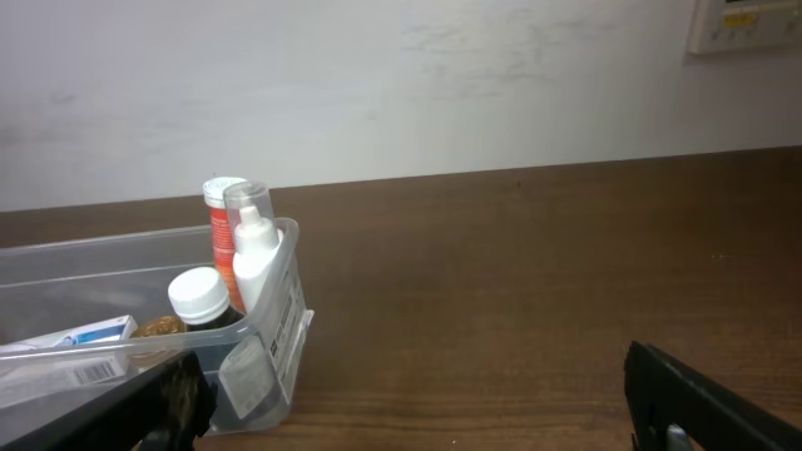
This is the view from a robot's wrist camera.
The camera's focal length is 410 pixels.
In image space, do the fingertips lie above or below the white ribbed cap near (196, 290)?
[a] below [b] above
a

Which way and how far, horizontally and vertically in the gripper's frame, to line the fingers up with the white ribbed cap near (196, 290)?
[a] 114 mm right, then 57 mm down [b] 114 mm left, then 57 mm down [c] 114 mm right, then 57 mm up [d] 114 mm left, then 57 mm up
b

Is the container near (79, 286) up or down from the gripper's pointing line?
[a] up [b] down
b

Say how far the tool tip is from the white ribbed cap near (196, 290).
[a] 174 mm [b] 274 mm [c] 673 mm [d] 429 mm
a

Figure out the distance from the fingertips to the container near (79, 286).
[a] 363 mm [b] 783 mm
a

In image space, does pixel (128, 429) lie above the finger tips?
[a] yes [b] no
b

